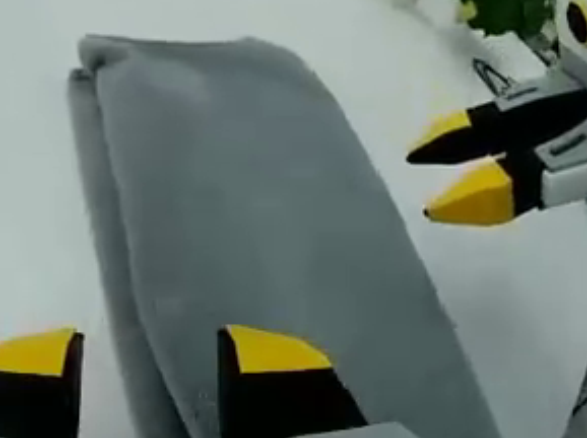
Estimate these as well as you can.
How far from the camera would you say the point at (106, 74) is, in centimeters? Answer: Somewhere near 22.5 centimeters.
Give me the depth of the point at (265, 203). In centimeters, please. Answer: The camera is 23.4 centimeters from the point at (265, 203).
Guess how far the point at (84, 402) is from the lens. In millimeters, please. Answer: The depth is 144 millimeters.
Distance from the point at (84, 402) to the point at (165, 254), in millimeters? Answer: About 75 millimeters.
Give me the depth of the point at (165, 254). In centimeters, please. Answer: Maybe 18.6 centimeters.
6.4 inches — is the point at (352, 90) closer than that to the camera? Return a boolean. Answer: False
